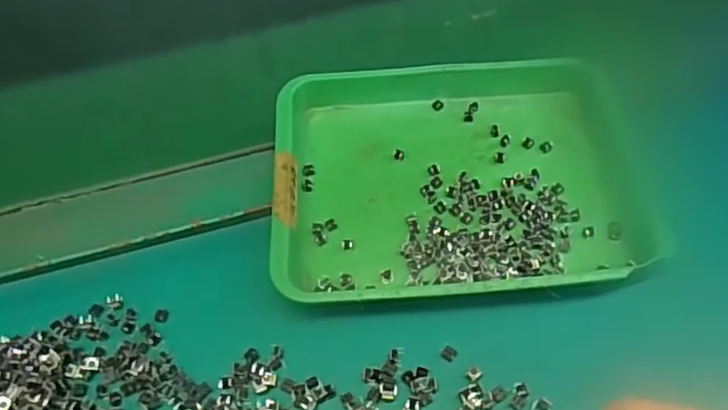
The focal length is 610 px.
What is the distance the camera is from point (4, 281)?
0.364 metres

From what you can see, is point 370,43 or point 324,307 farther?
point 370,43

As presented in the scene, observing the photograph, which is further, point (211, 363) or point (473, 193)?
point (473, 193)

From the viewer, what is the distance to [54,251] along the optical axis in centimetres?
37.1

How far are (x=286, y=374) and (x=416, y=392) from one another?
0.221 ft

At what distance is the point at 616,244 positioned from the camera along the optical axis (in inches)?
13.70

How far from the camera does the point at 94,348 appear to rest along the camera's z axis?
331 mm

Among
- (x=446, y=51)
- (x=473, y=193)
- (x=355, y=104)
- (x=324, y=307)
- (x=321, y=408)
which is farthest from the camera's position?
(x=446, y=51)

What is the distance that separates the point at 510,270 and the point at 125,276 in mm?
224

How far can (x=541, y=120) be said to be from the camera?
399 mm

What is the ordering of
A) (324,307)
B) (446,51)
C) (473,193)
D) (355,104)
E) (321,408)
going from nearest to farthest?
(321,408)
(324,307)
(473,193)
(355,104)
(446,51)

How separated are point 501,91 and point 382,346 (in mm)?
198

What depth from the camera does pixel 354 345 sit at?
1.040 feet

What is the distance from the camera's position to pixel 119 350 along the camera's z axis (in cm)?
32.8

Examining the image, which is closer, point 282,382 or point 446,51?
point 282,382

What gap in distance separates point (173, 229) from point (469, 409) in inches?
8.07

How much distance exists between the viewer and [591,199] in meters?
0.367

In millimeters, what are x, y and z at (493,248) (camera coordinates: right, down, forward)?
(74, 25, 346)

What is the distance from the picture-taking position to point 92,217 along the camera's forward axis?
38.0 centimetres

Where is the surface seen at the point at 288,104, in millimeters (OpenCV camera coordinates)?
(-49, -65, 394)

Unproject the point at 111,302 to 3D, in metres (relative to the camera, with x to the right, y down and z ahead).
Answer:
(-0.144, 0.056, 0.350)

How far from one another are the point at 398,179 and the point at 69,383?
0.709 feet

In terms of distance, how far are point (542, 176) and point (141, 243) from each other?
0.249 metres
